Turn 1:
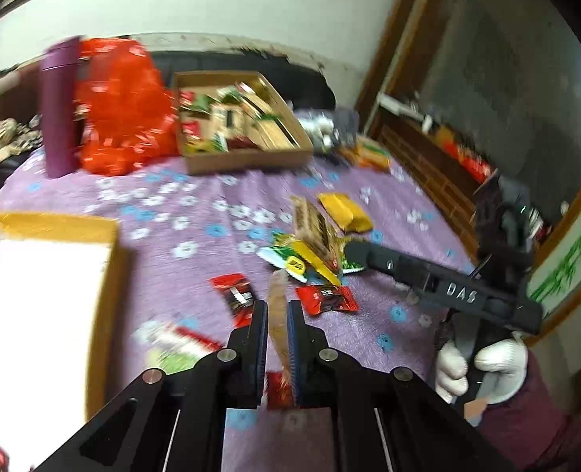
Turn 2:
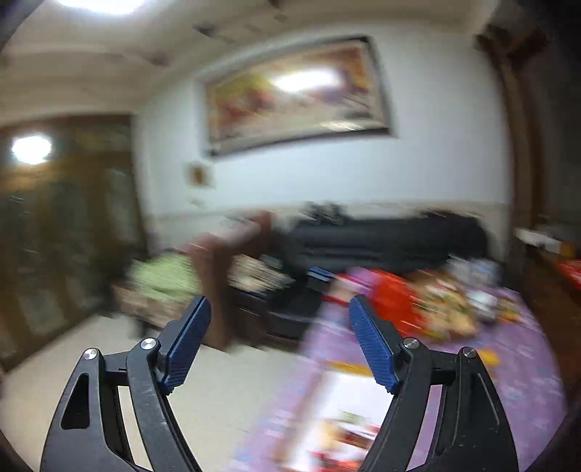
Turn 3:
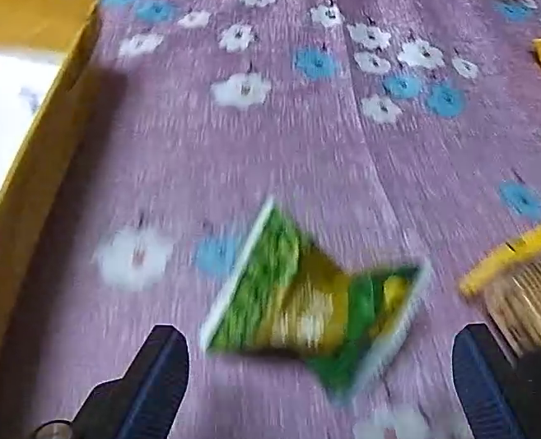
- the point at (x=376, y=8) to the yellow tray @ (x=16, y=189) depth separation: 5.9 inches
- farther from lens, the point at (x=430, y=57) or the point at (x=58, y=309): The point at (x=430, y=57)
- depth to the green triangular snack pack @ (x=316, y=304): 5.7 inches
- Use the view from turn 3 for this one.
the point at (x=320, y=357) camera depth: 6.0 inches
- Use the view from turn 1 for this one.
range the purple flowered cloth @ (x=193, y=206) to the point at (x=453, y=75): 65.6 inches
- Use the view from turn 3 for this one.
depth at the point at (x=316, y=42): 10.1 inches
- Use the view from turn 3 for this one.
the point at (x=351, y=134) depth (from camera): 8.9 inches
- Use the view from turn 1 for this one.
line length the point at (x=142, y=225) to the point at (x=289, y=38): 66.4 inches
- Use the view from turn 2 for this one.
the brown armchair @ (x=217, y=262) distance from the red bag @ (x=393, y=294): 44.4 inches
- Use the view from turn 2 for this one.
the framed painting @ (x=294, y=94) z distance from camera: 69.0 inches
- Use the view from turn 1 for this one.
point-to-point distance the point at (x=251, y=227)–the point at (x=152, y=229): 4.7 inches
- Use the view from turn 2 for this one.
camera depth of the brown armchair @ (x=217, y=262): 56.5 inches
